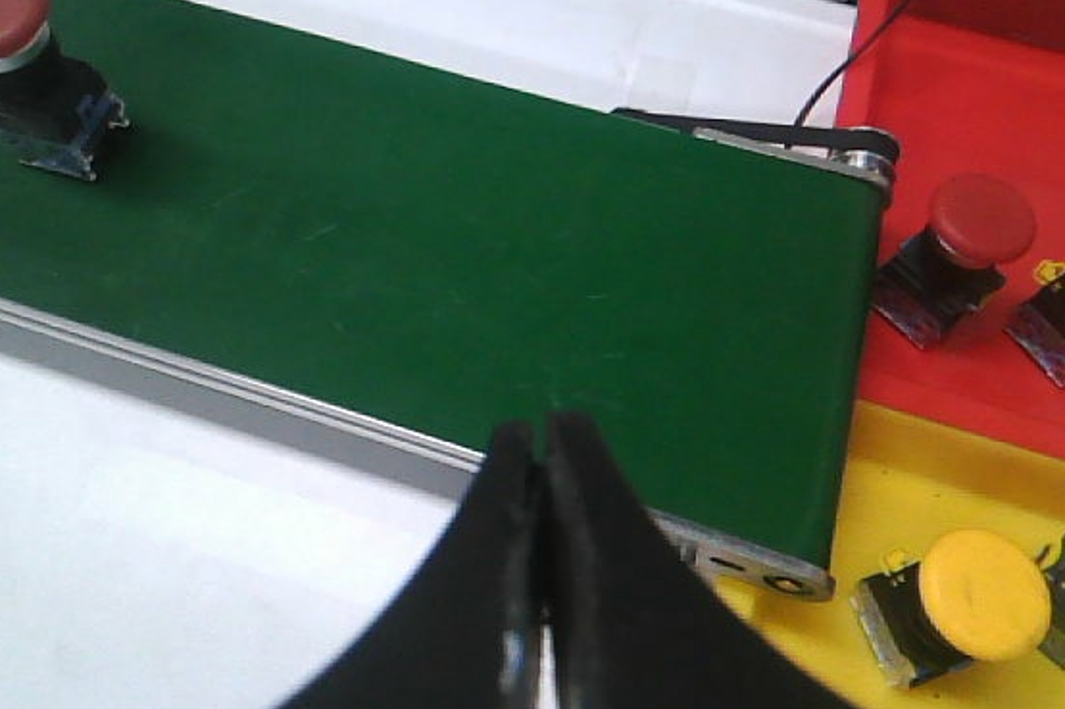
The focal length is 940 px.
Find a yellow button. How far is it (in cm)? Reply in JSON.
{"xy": [983, 588], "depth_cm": 28.1}
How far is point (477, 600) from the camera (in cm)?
7.4
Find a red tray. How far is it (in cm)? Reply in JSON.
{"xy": [1015, 75], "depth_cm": 47.8}
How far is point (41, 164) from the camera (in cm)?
35.2
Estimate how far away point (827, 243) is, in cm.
34.8
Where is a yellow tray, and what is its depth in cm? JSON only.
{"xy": [921, 479], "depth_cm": 37.1}
